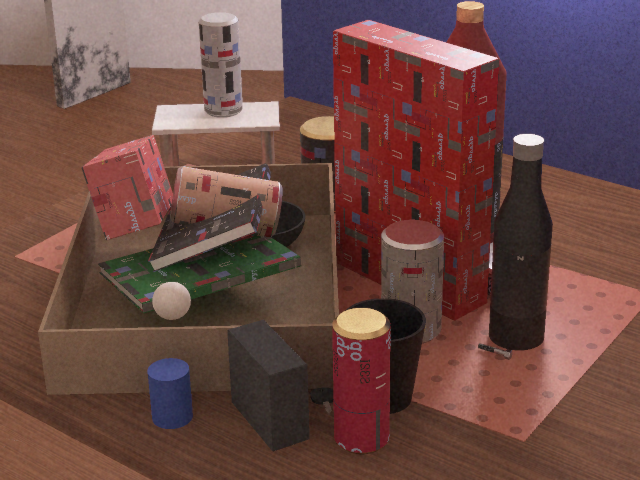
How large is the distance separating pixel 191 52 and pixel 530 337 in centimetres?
328.4

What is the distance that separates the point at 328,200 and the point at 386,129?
266mm

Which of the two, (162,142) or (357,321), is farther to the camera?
(162,142)

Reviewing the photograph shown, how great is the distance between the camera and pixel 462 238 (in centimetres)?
134.9

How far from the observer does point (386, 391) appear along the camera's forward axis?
45.64 inches

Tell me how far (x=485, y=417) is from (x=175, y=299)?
0.337m

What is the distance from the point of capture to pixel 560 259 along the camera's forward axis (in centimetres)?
151.7

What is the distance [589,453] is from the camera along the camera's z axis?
3.859 feet

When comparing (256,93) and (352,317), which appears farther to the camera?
(256,93)

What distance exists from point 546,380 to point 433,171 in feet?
0.820

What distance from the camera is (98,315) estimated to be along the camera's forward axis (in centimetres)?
141.1

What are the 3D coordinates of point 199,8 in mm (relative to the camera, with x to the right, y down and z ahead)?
(-421, -809, 4370)

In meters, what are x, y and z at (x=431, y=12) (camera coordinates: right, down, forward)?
(0.160, -0.326, 1.791)

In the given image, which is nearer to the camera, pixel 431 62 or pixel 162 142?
pixel 431 62

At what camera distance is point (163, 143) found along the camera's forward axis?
1.682 metres

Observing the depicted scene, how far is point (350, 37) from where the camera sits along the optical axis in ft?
4.475

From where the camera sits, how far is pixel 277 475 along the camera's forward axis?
1.156m
